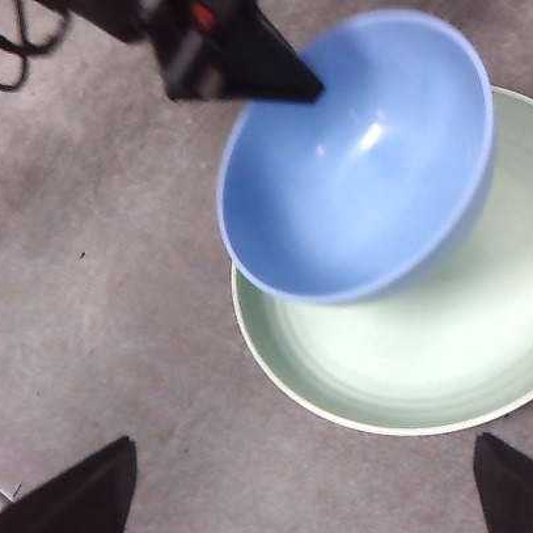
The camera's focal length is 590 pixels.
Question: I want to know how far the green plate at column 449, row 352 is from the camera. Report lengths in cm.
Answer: The estimated depth of the green plate at column 449, row 352 from the camera is 29.9 centimeters.

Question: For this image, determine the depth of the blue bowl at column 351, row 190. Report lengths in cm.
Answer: Seen from the camera, the blue bowl at column 351, row 190 lies at a depth of 30.8 centimeters.

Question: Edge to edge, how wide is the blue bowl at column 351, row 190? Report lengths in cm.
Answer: The width across the blue bowl at column 351, row 190 works out to 13.7 centimeters.

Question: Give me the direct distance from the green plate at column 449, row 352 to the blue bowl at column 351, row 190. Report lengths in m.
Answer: The direct distance between the green plate at column 449, row 352 and the blue bowl at column 351, row 190 works out to 0.098 meters.

